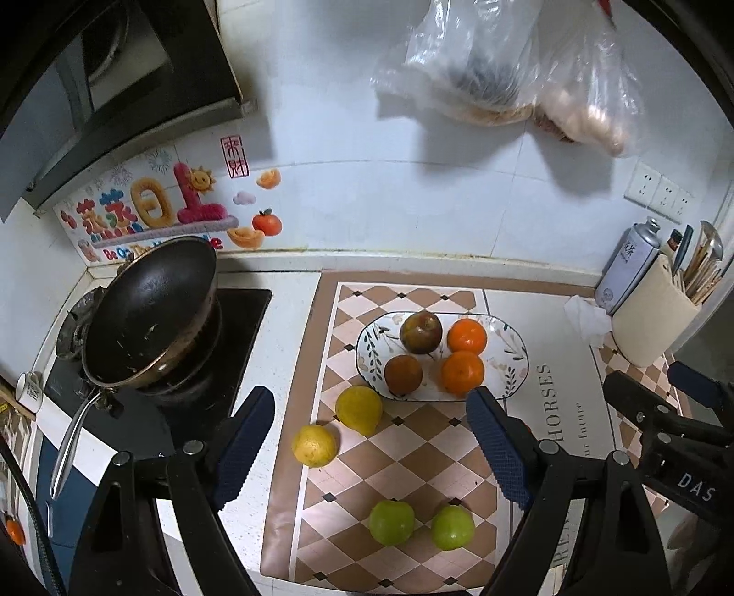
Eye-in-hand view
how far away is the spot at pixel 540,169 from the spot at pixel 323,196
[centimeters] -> 37.4 cm
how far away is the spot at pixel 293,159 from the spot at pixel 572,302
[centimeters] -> 60.4 cm
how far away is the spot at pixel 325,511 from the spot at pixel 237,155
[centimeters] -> 55.4 cm
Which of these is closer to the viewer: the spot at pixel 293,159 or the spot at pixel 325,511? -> Pretty sure it's the spot at pixel 325,511.
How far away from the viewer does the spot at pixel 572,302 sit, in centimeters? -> Maybe 48.5 cm.
